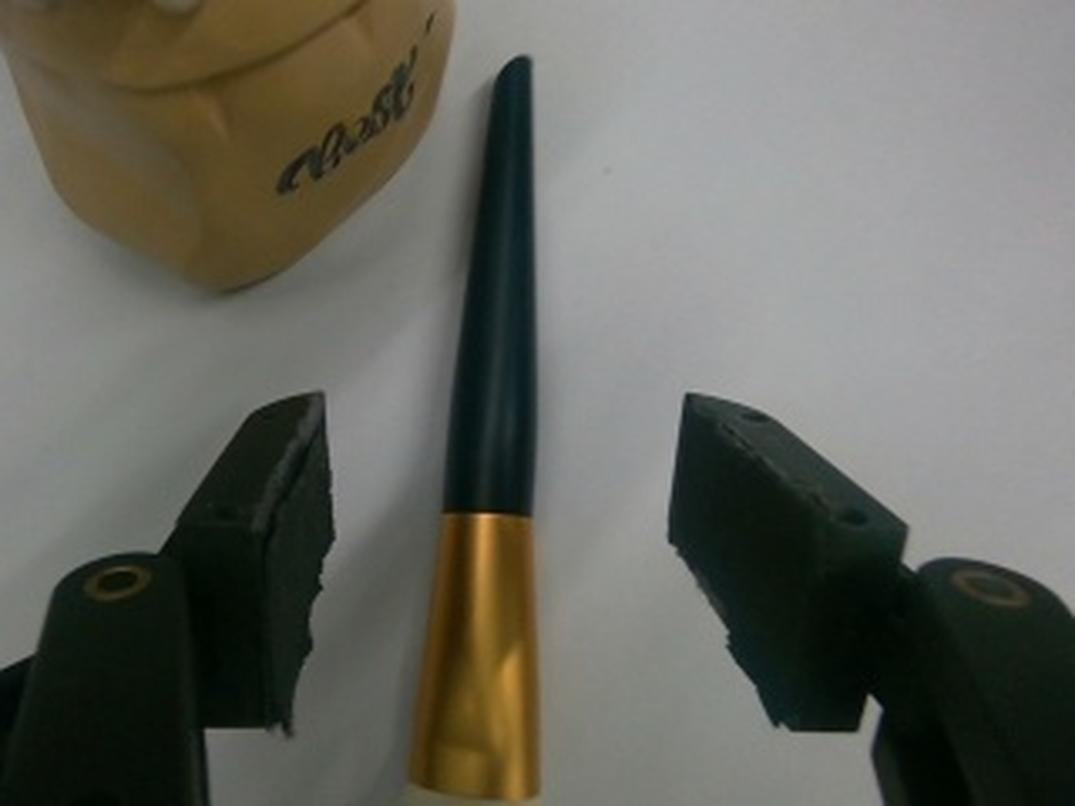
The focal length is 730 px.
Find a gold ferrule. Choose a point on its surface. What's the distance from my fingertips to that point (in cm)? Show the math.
Where the fingertips would meet: pixel (502, 451), depth ≈ 11.4 cm
Gold ferrule: pixel (478, 703), depth ≈ 12.1 cm
Forward = object depth - fingertip depth = 12.1 - 11.4 = 0.7 cm
Right of the fingertips ≈ -0.3 cm
Down from the fingertips ≈ 4.2 cm
Straight-line distance = √(forward² + right² + down²) = √(0.7² + (-0.3)² + 4.2²) = 4.3 cm
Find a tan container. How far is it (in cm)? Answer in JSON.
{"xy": [230, 115], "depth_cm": 10.4}
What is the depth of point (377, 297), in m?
0.154
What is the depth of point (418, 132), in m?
0.153
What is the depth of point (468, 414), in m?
0.135
